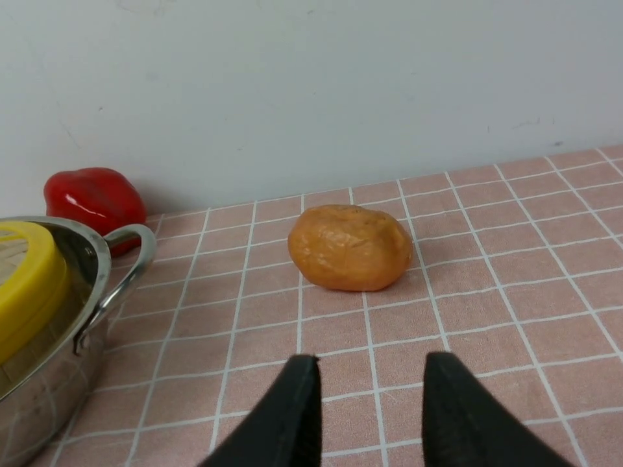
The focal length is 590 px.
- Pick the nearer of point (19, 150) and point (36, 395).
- point (36, 395)
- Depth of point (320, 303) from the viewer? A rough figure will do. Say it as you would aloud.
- four hundred twenty-four millimetres
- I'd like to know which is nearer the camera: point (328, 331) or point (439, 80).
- point (328, 331)
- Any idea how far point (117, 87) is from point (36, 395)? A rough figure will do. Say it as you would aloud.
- three hundred thirty-one millimetres
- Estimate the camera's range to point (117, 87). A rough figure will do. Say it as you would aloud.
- five hundred fifty-five millimetres
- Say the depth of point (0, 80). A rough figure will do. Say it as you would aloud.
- five hundred fifty-seven millimetres
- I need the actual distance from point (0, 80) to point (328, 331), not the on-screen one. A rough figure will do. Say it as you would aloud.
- three hundred ninety-one millimetres
